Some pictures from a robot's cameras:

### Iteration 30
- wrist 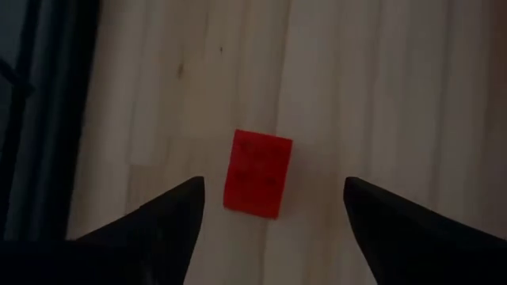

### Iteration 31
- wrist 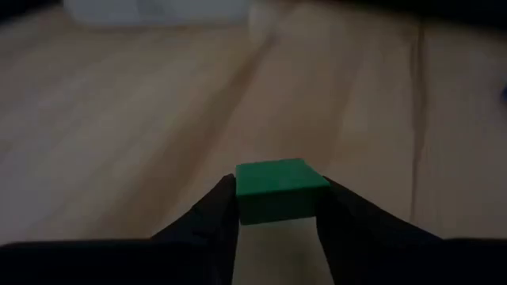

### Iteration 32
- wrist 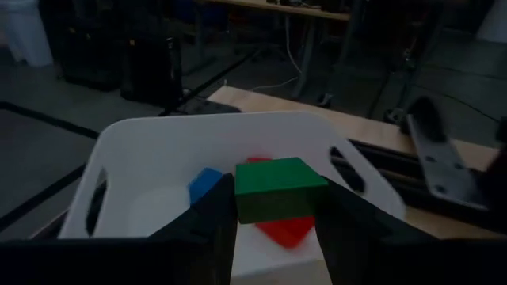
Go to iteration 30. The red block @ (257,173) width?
around 0.031 meters
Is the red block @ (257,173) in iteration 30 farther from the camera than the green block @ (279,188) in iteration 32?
yes
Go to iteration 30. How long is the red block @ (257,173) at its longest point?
around 0.046 meters
